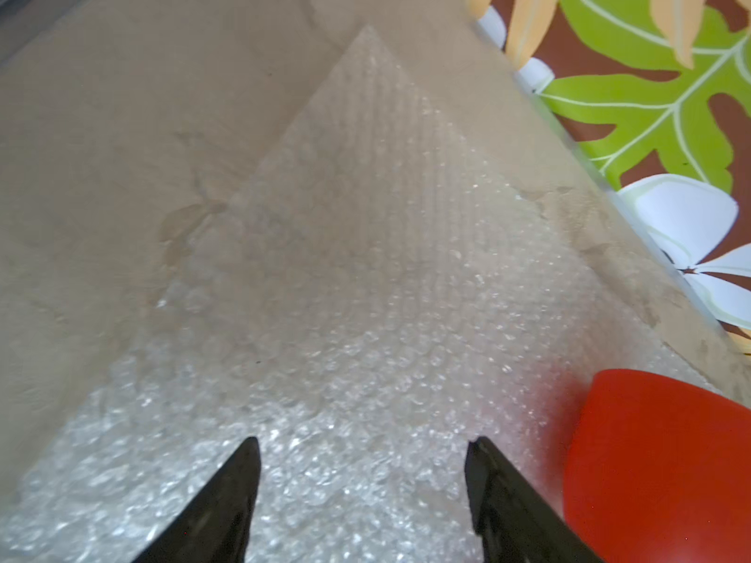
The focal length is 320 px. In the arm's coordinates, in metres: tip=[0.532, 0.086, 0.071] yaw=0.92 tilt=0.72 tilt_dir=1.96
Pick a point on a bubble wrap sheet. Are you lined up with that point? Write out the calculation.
Bubble wrap sheet: pixel (380, 317)
Where the gripper would land, going straight down: (321, 414)
Offset right in the image ≈ 0.028 m
Offset up in the image ≈ 0.040 m
Image right, in the arm's axes = (cos(yaw), sin(yaw)) = (cos(0.92), sin(0.92)) = (0.606, 0.796)
Image up, in the arm's axes = (-sin(yaw), cos(yaw)) = (-0.796, 0.606)
Move = offset right × image right + offset up × image up = 0.028 × (0.606, 0.796) + 0.040 × (-0.796, 0.606) = (-0.015, 0.047) m
Target = tip + move = (0.532, 0.086) + (-0.015, 0.047) = (0.517, 0.133) m
Distance to move = √((-0.015)² + 0.047²) = 0.049 m
Lined up (within 0.02 m)? 0.049 ≥ 0.02, so no
